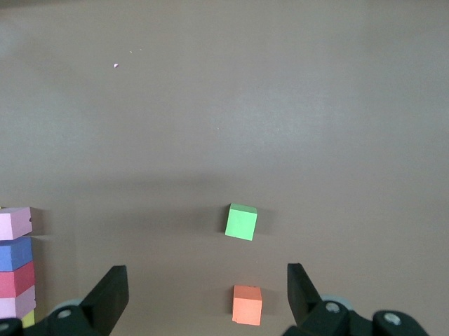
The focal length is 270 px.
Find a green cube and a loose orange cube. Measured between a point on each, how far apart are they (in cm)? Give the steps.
Green cube: at (241, 221), depth ≈ 58.2 cm
Loose orange cube: at (247, 304), depth ≈ 60.0 cm
Gap across the image ≈ 19.0 cm
Depth gap = 60.0 − 58.2 = 1.8 cm
Straight-line distance = √(gap across the image² + depth gap²) = √(19.0² + 1.8²) = 19.1 cm
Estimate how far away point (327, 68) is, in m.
0.601
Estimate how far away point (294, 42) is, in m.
0.597
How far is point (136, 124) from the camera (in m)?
0.621
